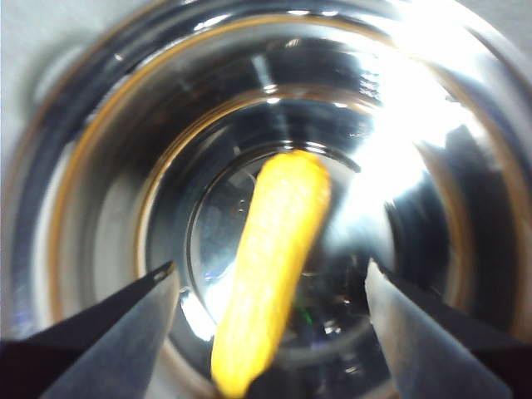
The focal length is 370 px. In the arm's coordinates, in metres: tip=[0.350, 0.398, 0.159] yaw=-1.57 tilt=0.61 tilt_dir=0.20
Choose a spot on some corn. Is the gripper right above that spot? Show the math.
Corn: pixel (291, 199)
Spot straight below the gripper: (285, 275)
Error right in the picture ~ 0.003 m
Error up in the picture ~ 0.038 m
Picture right, in the arm's axes = (cos(yaw), sin(yaw)) = (cos(-1.57), sin(-1.57)) = (0.001, -1.000)
Picture up, in the arm's axes = (-sin(yaw), cos(yaw)) = (1.000, 0.001)
Move = error right * picture right + error up * picture up = 0.003 * (0.001, -1.000) + 0.038 * (1.000, 0.001) = (0.038, -0.003) m
Goal = tip + move = (0.350, 0.398) + (0.038, -0.003) = (0.388, 0.395) m
Distance to move = sqrt(0.038**2 + (-0.003)**2) = 0.038 m
Lined up (within 0.02 m)? 0.038 >= 0.02, so no
